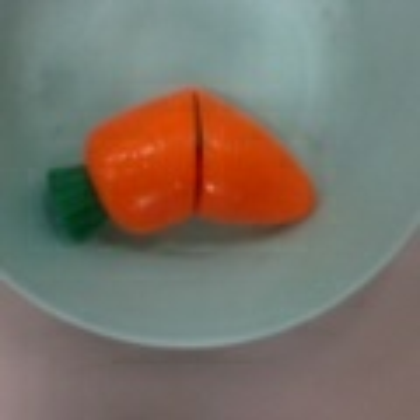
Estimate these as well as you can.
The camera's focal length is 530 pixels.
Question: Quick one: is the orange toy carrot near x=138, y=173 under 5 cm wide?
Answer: Yes.

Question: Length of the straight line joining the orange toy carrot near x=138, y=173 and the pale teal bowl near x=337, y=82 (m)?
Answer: 0.07 m.

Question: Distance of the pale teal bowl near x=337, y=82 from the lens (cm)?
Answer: 16 cm.

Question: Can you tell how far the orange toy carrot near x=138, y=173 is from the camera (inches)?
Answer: 5 in.

